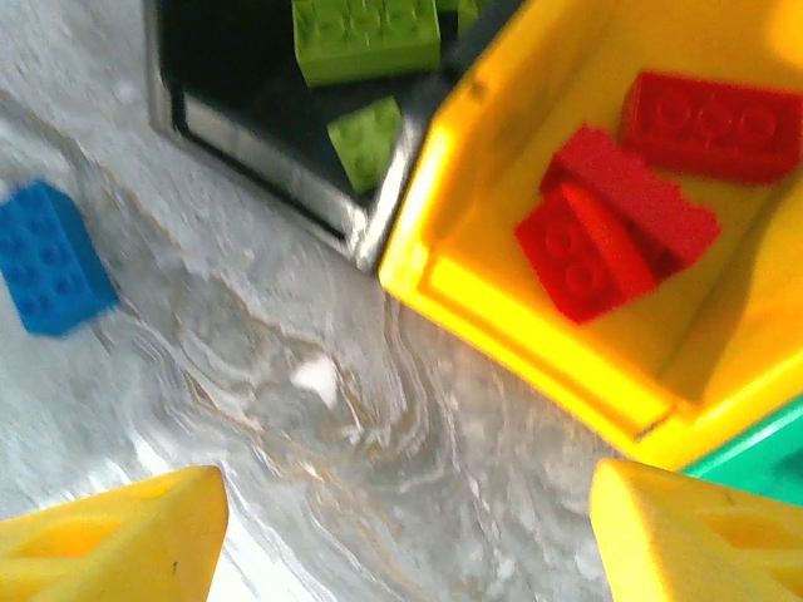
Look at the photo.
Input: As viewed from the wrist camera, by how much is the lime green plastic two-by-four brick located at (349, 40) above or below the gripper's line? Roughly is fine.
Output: up: 8 centimeters
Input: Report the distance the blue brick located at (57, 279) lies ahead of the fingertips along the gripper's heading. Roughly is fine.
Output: roughly 12 centimeters
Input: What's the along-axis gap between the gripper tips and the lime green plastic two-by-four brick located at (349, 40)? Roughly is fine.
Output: roughly 18 centimeters
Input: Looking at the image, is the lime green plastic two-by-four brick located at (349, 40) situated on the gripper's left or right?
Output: left
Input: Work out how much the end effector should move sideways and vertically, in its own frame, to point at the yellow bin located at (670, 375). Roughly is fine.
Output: right: 10 centimeters, down: 3 centimeters
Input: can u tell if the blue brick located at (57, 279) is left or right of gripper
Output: left
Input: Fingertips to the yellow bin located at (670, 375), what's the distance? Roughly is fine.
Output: roughly 13 centimeters
